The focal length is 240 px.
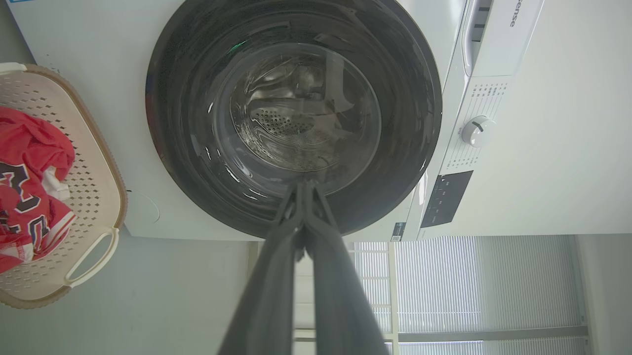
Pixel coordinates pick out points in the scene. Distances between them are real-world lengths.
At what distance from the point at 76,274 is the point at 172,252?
0.507 m

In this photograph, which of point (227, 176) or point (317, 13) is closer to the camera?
point (317, 13)

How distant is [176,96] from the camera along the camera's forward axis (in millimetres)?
383

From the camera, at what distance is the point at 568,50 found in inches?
14.88

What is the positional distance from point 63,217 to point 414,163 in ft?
2.022

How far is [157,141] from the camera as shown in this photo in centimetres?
41.9

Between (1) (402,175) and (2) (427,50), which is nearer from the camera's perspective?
(2) (427,50)

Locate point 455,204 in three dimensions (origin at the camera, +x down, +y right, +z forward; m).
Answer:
(0.079, 0.333, 0.557)

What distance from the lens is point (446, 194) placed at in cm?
53.5

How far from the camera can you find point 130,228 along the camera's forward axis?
2.021 ft

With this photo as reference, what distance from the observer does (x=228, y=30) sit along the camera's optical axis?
33.9cm

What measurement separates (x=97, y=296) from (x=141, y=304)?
0.591ft

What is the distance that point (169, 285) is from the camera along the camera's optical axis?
0.832 metres

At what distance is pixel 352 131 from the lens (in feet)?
1.534

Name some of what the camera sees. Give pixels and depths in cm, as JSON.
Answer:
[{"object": "dial", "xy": [478, 130], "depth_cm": 44.0}, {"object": "door", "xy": [168, 124], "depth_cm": 40.4}]

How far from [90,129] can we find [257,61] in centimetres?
30.3

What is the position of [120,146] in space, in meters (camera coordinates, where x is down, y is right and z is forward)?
(-0.049, -0.387, 0.474)

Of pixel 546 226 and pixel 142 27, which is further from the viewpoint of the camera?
pixel 546 226
